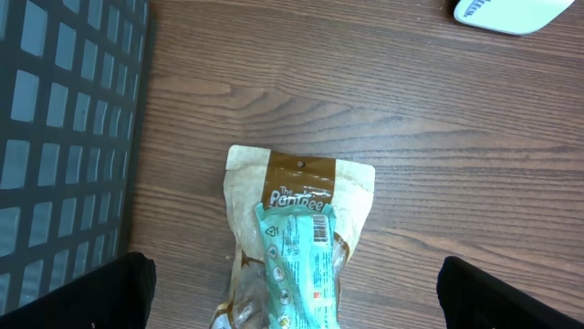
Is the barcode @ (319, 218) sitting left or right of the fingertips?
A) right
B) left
A) right
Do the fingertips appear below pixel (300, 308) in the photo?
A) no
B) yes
A) no
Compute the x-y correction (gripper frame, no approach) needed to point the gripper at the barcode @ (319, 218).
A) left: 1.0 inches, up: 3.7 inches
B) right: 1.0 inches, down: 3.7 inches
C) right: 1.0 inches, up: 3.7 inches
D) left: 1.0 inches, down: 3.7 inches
B) right: 1.0 inches, down: 3.7 inches
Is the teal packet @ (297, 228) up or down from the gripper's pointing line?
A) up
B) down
B) down
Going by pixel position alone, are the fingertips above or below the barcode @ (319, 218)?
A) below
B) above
A) below
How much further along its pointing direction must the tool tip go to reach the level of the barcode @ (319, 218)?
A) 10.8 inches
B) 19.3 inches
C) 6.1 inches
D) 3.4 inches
C) 6.1 inches
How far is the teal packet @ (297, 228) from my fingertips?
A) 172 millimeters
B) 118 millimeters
A) 172 millimeters
